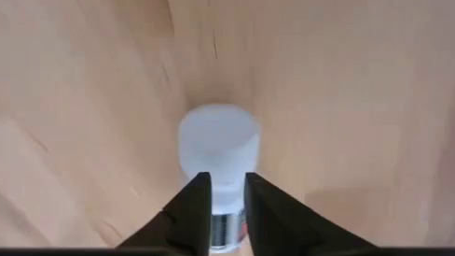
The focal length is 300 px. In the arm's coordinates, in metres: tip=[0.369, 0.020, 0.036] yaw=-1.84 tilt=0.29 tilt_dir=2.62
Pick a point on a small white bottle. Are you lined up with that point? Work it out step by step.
Small white bottle: pixel (219, 128)
Where the gripper would land: (230, 174)
Gap right in the image ≈ -0.005 m
Gap up in the image ≈ 0.009 m
Image right, in the arm's axes = (cos(yaw), sin(yaw)) = (cos(-1.84), sin(-1.84)) = (-0.266, -0.964)
Image up, in the arm's axes = (-sin(yaw), cos(yaw)) = (0.964, -0.266)
Move = gap right × image right + gap up × image up = -0.005 × (-0.266, -0.964) + 0.009 × (0.964, -0.266) = (0.010, 0.002) m
Target = tip + move = (0.369, 0.020) + (0.010, 0.002) = (0.379, 0.022) m
Length of the move = √(0.010² + 0.002²) = 0.010 m
Lined up (within 0.02 m)? 0.010 < 0.02, so yes
